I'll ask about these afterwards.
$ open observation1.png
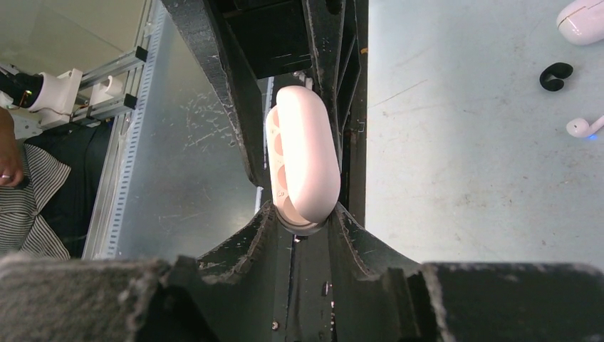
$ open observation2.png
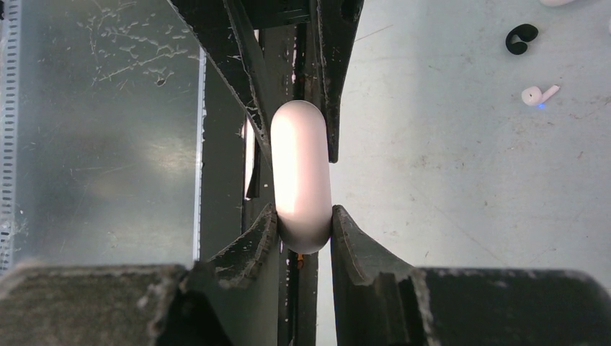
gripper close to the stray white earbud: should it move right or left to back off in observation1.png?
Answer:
left
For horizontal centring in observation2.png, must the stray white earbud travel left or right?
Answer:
left
